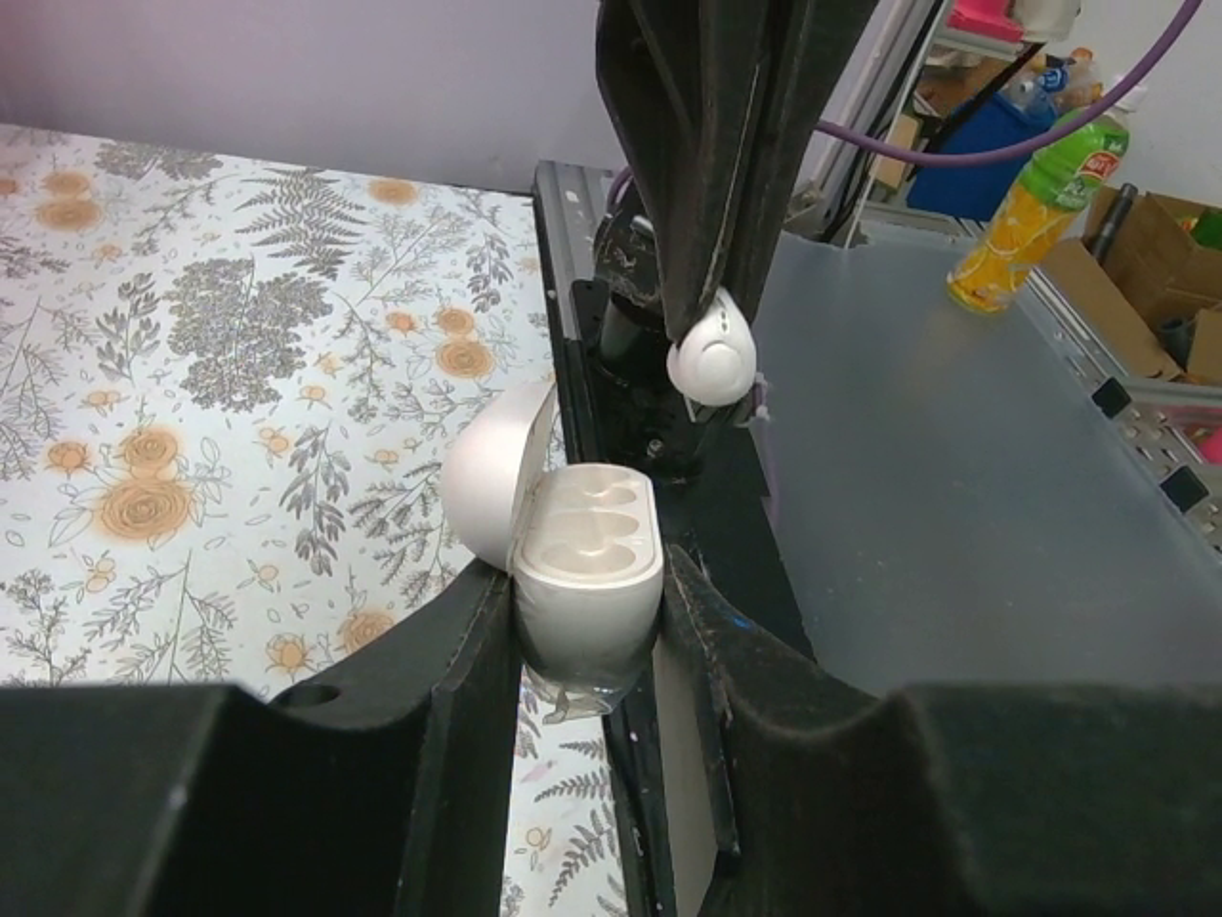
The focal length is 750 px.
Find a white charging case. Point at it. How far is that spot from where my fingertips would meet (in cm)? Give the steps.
Where the fingertips would meet: at (589, 556), depth ~ 14.9 cm
White charging case: at (569, 530), depth ~ 12.2 cm
Forward = object depth - fingertip depth = 12.2 - 14.9 = -2.7 cm
Right of the fingertips ~ -0.3 cm
Down from the fingertips ~ -0.7 cm
Distance = sqrt(forward**2 + right**2 + down**2) = sqrt((-2.7)**2 + (-0.3)**2 + (-0.7)**2) = 2.8 cm
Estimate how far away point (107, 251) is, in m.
0.515
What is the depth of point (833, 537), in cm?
49.8
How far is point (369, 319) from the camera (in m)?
0.531
